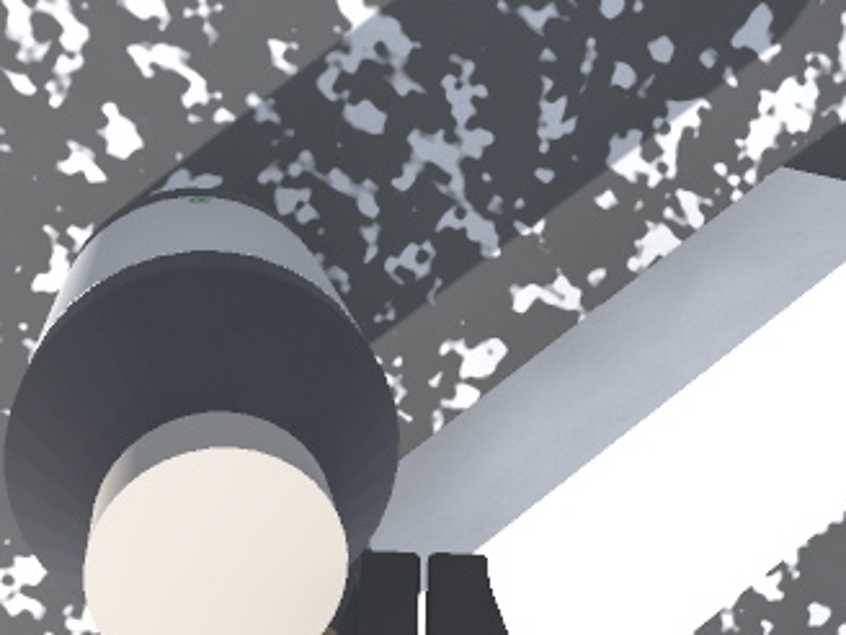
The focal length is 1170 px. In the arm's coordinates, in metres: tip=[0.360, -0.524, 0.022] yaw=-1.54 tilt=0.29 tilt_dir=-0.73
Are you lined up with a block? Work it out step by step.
Block: at (700, 427)
Spot straight below the gripper: (377, 504)
Error right in the image ≈ 0.068 m
Error up in the image ≈ -0.002 m
Image right, in the arm's axes = (cos(yaw), sin(yaw)) = (cos(-1.54), sin(-1.54)) = (0.031, -1.000)
Image up, in the arm's axes = (-sin(yaw), cos(yaw)) = (1.000, 0.031)
Move = error right × image right + error up × image up = 0.068 × (0.031, -1.000) + (-0.002) × (1.000, 0.031) = (0.000, -0.068) m
Target = tip + move = (0.360, -0.524) + (0.000, -0.068) = (0.360, -0.592) m
Length of the move = √(0.000² + (-0.068)²) = 0.068 m
Lined up (within 0.02 m)? 0.068 ≥ 0.02, so no
